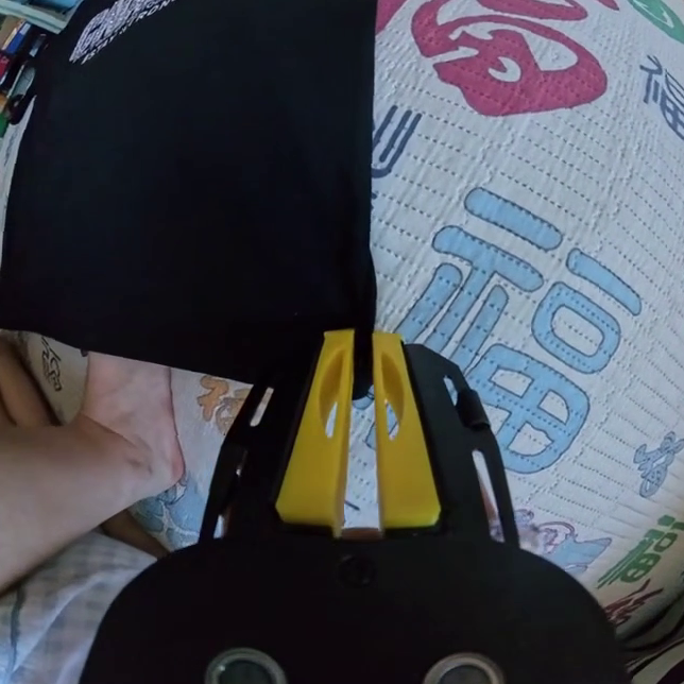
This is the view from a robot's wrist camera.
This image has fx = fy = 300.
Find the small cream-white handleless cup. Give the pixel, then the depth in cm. no small cream-white handleless cup in view
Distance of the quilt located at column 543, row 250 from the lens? 11.6cm
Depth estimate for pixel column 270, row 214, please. 15.2cm
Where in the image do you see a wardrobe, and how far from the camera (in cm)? not visible
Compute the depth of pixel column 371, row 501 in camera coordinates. 16.5cm
